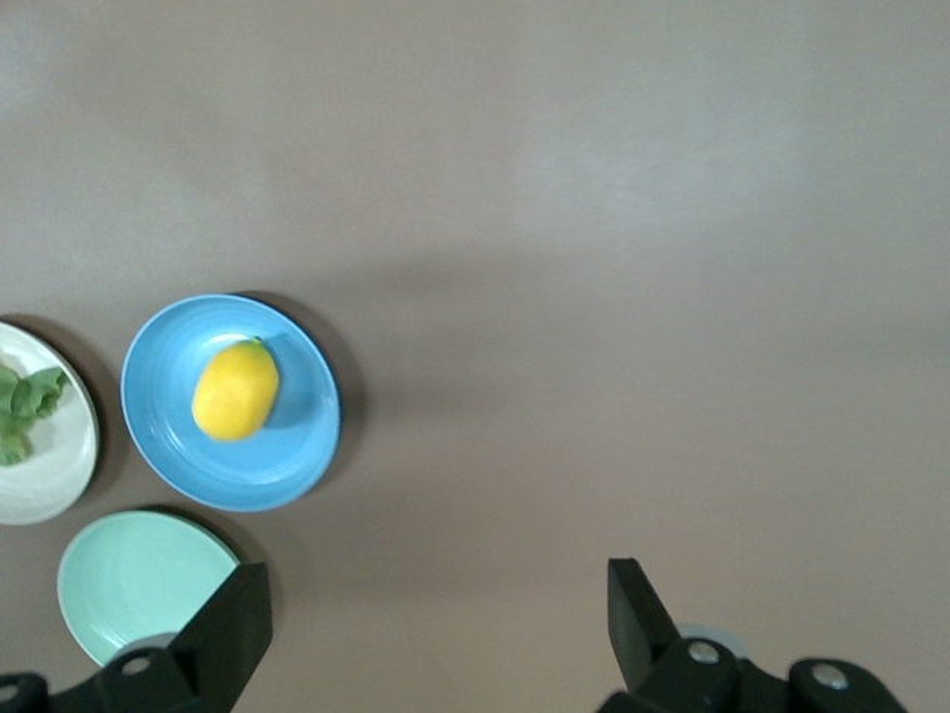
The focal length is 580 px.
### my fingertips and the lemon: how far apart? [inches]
13.7 inches.

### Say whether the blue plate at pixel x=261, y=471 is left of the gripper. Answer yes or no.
Yes.

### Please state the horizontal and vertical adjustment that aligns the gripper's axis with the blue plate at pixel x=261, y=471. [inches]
7.4 inches left, 3.5 inches down.

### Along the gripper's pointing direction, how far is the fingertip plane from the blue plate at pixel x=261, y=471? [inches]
14.4 inches.

